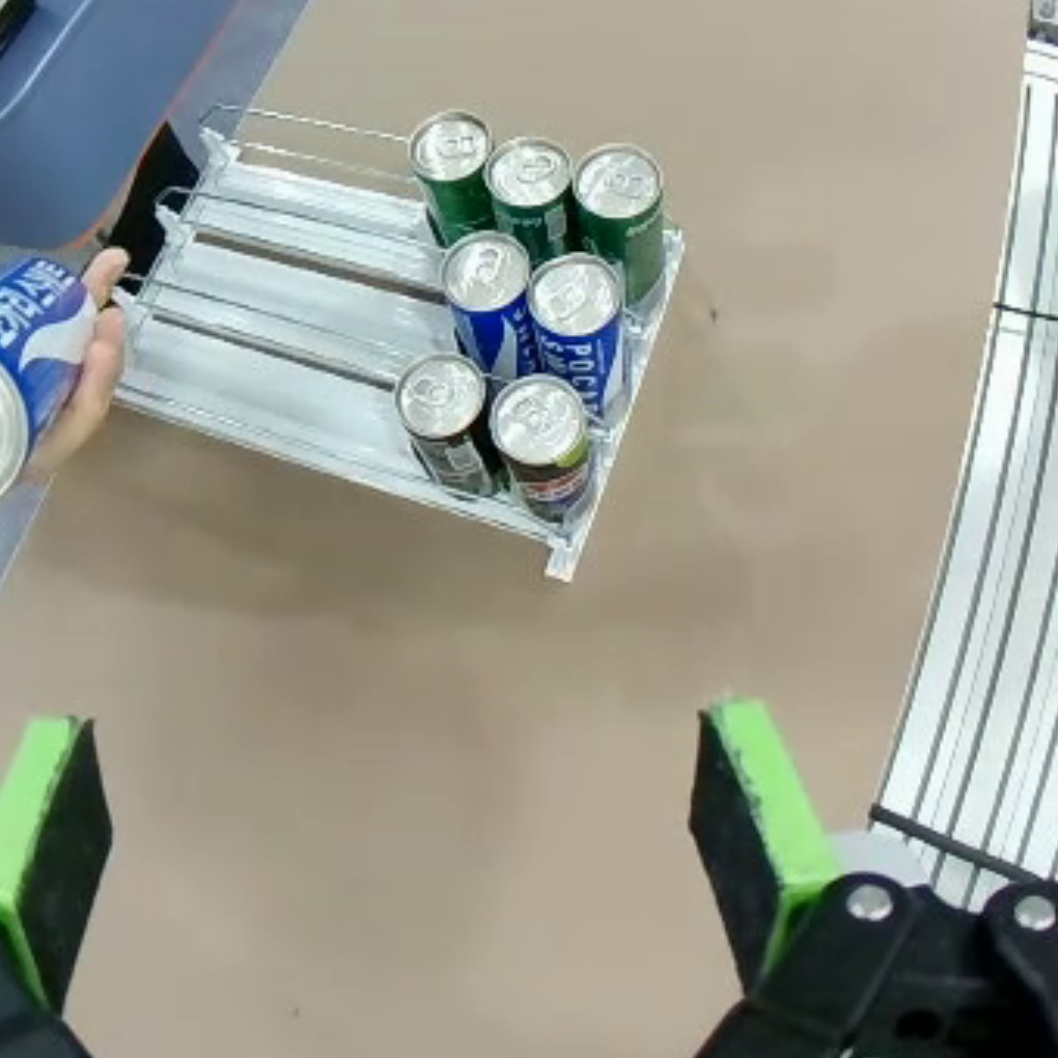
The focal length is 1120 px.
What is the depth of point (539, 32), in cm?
86.8
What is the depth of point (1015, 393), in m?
0.795
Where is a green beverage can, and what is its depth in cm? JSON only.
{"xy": [617, 188], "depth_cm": 62.7}
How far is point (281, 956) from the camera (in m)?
0.619
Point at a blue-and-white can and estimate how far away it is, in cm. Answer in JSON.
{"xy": [574, 294], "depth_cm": 60.3}
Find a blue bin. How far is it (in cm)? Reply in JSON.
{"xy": [48, 122], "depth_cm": 53.6}
